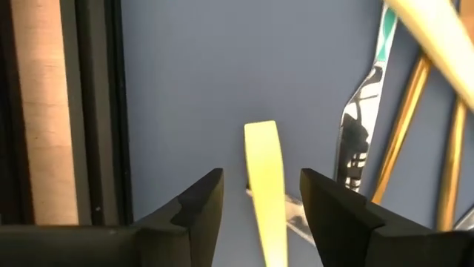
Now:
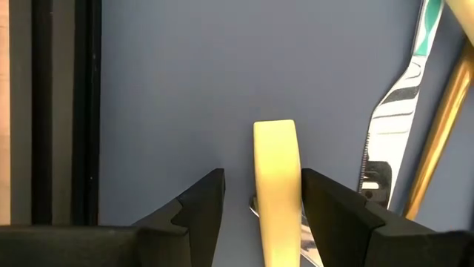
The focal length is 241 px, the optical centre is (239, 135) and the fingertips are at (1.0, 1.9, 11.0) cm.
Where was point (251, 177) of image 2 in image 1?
[244, 169]
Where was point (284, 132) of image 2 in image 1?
[268, 131]
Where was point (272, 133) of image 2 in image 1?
[258, 133]
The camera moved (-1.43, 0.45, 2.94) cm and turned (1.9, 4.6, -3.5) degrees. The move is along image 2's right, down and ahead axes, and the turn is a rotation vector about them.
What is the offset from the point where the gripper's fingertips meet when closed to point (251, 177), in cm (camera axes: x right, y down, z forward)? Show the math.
In image 1: (244, 169)
Lens distortion: small
Corrected for the turn = (244, 169) rotated by (-1.9, -4.6, 3.5) degrees = (222, 177)
Disparity in x = 222 - 251 = -29 px
Pixels from centre = 222 - 239 = -17 px
Depth = (focal length * move right - pixels from centre * move ahead) / disparity = (241 * (-1.43) - (-17) * 2.94) / (-29) = (-344.63 - (-49.98)) / (-29) = -294.65 / (-29) = 10.2 cm
Right of the camera = (x - centre x) * depth / focal length = (251 - 239) * 10.2 / 241 = 0.5 cm
Down from the camera = (y - centre y) * depth / focal length = (177 - 135) * 10.2 / 241 = 1.8 cm
From the fingertips = (right, down, depth) - fingertips = (0.5, 1.8, 10.2) - (1.0, 1.9, 11.0) = (-0.5, -0.1, -0.8) cm
Would closing now pinch that exact spot? yes
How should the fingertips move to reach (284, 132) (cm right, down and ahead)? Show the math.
In image 1: (268, 131)
Lens distortion: small
Corrected for the turn = (268, 131) rotated by (-1.9, -4.6, 3.5) degrees = (248, 140)
Disparity in x = 248 - 284 = -36 px
Pixels from centre = 248 - 239 = 9 px
Depth = (focal length * move right - pixels from centre * move ahead) / disparity = (241 * (-1.43) - 9 * 2.94) / (-36) = (-344.63 - 26.46) / (-36) = -371.09 / (-36) = 10.3 cm
Right of the camera = (x - centre x) * depth / focal length = (284 - 239) * 10.3 / 241 = 1.9 cm
Down from the camera = (y - centre y) * depth / focal length = (132 - 135) * 10.3 / 241 = -0.1 cm
From the fingertips = (right, down, depth) - fingertips = (1.9, -0.1, 10.3) - (1.0, 1.9, 11.0) = (0.9, -2.0, -0.7) cm
Would closing now pinch that exact spot? no
